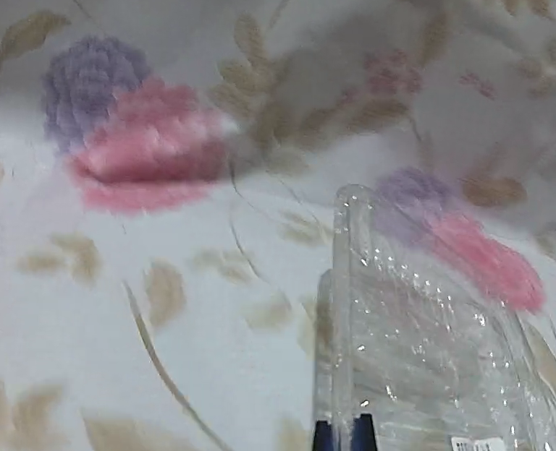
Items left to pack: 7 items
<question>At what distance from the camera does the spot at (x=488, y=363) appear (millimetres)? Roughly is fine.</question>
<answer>214</answer>
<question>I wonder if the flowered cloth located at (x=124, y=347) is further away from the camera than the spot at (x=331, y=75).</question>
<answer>no</answer>
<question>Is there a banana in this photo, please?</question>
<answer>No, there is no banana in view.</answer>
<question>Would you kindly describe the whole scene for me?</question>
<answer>A pale fabric with pink and purple flowers and tan leaves fills most of the view, with a shadow over its upper part. A transparent, shiny plastic object with a white label sits at the lower right. Two dark tips are visible at the bottom edge.</answer>
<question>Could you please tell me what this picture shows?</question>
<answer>It shows a clear plastic container resting on a white cloth printed with flowers and leaves.</answer>
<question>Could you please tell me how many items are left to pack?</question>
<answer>There are 7 items left to pack.</answer>
